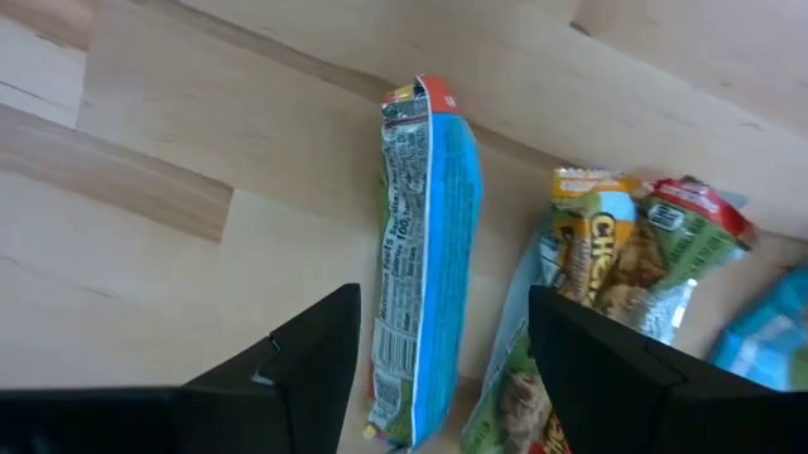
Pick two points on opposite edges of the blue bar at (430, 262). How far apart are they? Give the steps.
Physical span ≈ 2.8 cm
Edge pixels: (381, 260), (469, 265)
Apparent span = √((469 − 381)² + (265 − 260)²) = 88 px
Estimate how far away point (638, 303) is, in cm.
13.9
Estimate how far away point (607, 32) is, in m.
0.130
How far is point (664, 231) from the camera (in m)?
0.131
